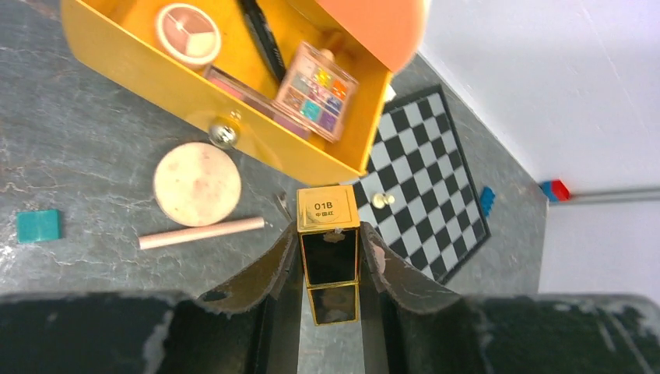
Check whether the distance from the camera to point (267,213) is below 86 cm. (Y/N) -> Y
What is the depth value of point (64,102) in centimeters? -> 30.4 cm
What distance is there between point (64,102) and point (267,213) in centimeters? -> 22.5 cm
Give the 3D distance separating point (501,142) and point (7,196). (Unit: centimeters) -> 83.0 cm
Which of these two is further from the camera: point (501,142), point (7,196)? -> point (501,142)
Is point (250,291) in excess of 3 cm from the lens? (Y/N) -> Y
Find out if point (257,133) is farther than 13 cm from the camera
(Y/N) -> Y
